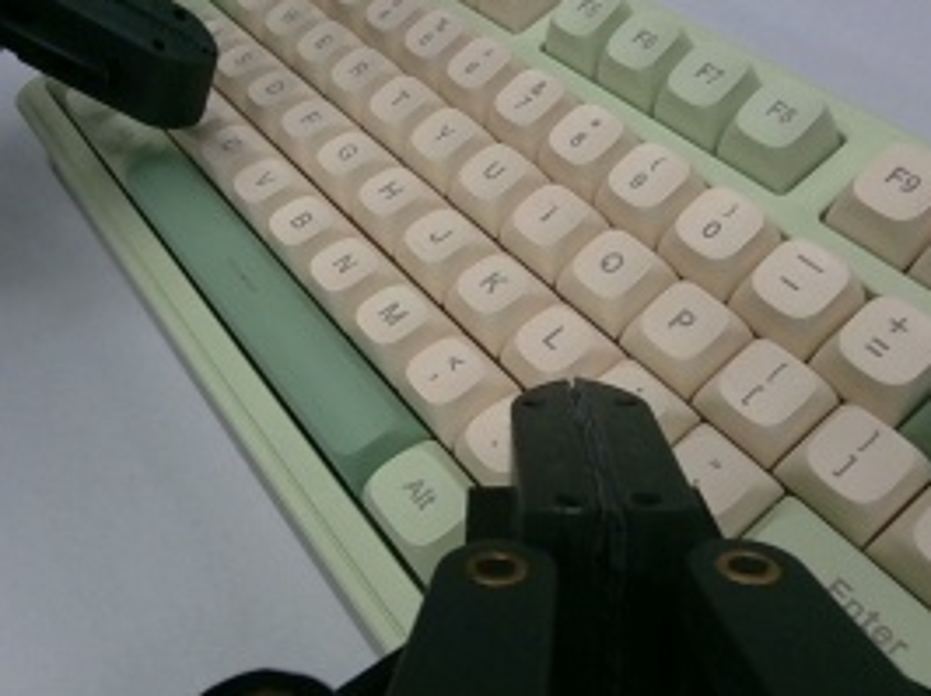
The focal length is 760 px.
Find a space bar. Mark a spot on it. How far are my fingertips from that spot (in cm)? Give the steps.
Where the fingertips would meet: pixel (566, 439), depth ~ 11.2 cm
Space bar: pixel (362, 424), depth ~ 14.2 cm
Ahead = object depth - fingertip depth = 14.2 - 11.2 = 3.0 cm
Right of the fingertips ~ -3.6 cm
Down from the fingertips ~ -0.1 cm
Distance = sqrt(ahead**2 + right**2 + down**2) = sqrt(3.0**2 + (-3.6)**2 + (-0.1)**2) = 4.7 cm
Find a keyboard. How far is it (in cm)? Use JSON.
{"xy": [498, 194], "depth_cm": 16.2}
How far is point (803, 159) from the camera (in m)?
0.15
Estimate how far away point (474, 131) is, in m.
0.17
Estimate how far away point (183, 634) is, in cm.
15.7
